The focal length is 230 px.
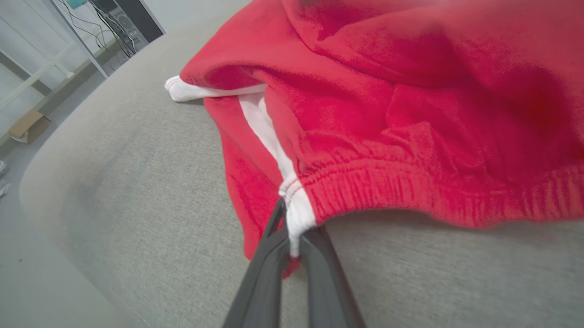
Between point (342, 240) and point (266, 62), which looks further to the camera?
point (266, 62)

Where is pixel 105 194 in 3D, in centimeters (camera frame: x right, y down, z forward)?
(-17.6, 2.9, 21.0)

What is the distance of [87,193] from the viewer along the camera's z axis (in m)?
0.221

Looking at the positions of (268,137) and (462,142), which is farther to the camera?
(268,137)

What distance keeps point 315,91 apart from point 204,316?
0.457ft

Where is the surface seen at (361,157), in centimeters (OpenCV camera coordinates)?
(3.2, -0.3, 10.2)

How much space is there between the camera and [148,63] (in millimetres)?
367

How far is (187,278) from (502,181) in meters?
0.170

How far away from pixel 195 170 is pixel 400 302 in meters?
0.158

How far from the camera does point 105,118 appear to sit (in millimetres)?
305

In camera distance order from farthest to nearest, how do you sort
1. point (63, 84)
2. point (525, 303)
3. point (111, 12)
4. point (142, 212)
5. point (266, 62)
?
1. point (63, 84)
2. point (111, 12)
3. point (142, 212)
4. point (266, 62)
5. point (525, 303)

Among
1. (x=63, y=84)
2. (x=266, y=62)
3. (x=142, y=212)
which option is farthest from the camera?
(x=63, y=84)

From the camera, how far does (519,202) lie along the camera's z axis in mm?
89

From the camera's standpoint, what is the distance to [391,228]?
10.7 cm

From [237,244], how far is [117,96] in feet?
1.124

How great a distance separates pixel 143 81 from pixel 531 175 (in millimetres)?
416

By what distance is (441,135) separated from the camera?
0.105 m

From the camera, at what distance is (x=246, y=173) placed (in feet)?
0.485

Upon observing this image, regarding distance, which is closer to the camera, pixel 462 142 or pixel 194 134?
pixel 462 142

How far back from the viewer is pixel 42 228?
0.222 meters

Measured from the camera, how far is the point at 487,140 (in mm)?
97

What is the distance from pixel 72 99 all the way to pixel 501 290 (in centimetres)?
250.2

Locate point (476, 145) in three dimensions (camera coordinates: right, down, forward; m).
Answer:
(0.082, -0.008, 0.097)
